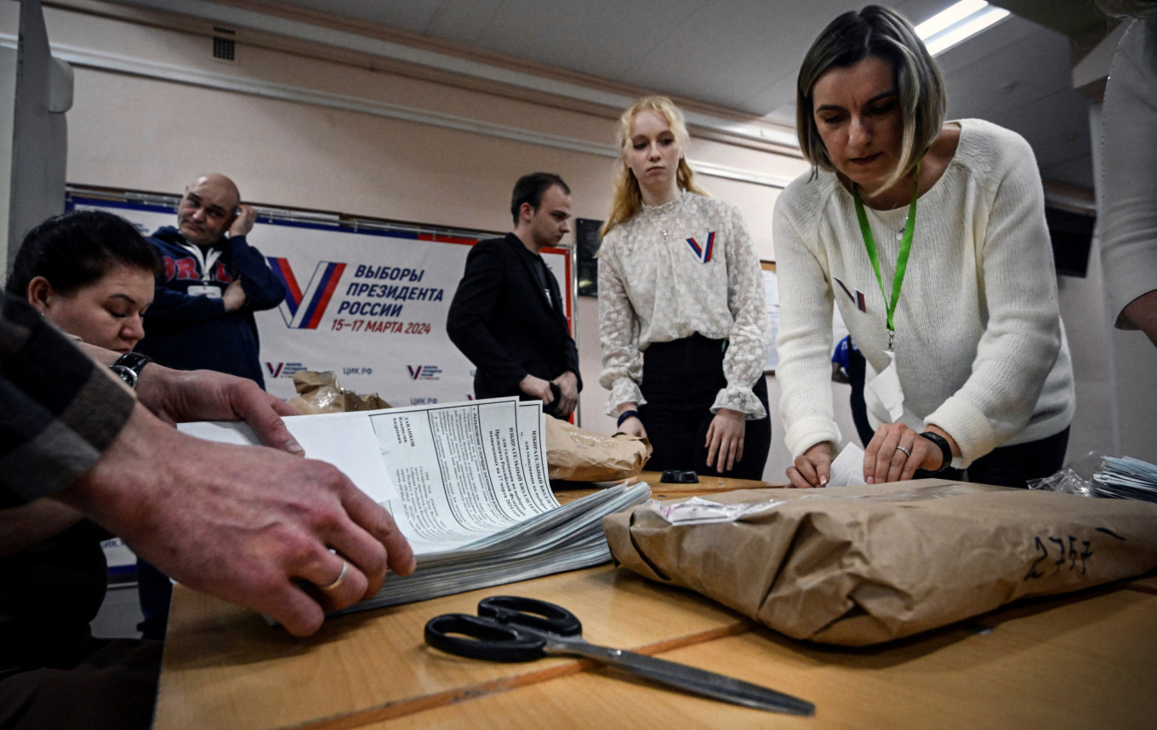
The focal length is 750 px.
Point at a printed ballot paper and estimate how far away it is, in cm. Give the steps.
Pixel: (457, 492)
Opposite edges: (179, 426), (603, 540)
Size in pixels = √((603 − 179)² + (540 − 426)²) = 439 px
Real size ≈ 33.2 cm
Depth = focal length × real size ÷ size in pixels = 750 × 33.2 ÷ 439 = 56.7 cm
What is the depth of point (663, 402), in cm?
131.4
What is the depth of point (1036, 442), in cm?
89.9
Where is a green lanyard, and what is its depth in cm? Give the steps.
Pixel: (898, 258)
Opposite edges: (889, 350), (916, 163)
Size in pixels = √((916 − 889)² + (350 − 163)²) = 189 px
Real size ≈ 22.3 cm
Depth = focal length × real size ÷ size in pixels = 750 × 22.3 ÷ 189 = 88.5 cm
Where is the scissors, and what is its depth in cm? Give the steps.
Pixel: (565, 637)
Opposite edges: (430, 620), (815, 707)
Size in pixels = √((815 − 430)² + (707 − 620)²) = 395 px
Real size ≈ 19.8 cm
Depth = focal length × real size ÷ size in pixels = 750 × 19.8 ÷ 395 = 37.6 cm
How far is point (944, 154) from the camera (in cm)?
85.8
